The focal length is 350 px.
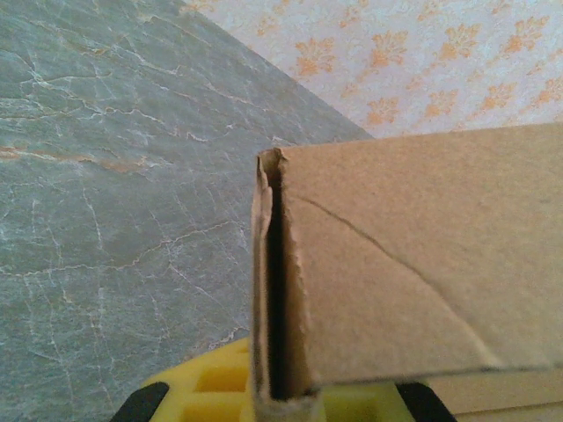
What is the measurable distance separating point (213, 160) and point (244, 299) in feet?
0.308

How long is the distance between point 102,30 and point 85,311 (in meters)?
0.188

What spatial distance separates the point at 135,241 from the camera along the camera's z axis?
15.0 cm

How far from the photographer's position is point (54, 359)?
10.7cm

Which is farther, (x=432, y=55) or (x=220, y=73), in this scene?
(x=432, y=55)

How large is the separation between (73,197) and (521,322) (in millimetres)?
152

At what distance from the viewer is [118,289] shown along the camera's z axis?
13.2 centimetres

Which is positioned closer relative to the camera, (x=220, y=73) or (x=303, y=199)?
(x=303, y=199)

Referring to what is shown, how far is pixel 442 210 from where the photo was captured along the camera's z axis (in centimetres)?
6.3

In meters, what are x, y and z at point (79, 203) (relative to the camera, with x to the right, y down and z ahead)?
(-0.082, -0.003, 0.142)

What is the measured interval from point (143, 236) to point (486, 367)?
0.140m

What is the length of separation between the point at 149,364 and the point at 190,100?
0.179 m

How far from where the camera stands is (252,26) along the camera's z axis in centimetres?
37.2

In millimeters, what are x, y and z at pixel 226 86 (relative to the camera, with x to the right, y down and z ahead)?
(-43, -107, 294)

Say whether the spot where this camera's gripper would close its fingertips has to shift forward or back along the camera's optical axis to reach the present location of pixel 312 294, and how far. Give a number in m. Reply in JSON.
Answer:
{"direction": "back", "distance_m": 0.040}

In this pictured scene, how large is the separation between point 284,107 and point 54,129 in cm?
23.9

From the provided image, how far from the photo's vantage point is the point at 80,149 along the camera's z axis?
0.517 feet

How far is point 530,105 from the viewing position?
1.812 feet

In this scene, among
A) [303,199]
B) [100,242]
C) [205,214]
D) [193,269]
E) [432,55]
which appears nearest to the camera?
[303,199]

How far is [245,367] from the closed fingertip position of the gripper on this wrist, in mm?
26

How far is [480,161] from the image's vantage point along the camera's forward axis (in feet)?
0.236

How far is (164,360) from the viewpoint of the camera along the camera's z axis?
0.423 ft

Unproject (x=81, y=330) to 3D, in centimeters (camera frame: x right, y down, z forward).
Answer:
(-6.6, 4.0, 11.6)

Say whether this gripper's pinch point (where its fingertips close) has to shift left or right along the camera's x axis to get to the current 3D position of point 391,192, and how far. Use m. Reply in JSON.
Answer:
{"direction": "right", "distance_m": 0.021}

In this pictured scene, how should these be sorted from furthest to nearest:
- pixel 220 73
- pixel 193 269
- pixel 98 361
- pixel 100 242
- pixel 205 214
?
pixel 220 73 > pixel 205 214 > pixel 193 269 > pixel 100 242 > pixel 98 361

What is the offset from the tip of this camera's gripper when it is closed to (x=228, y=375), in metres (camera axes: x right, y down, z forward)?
(-0.011, -0.001, -0.023)

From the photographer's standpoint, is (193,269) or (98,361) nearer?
(98,361)
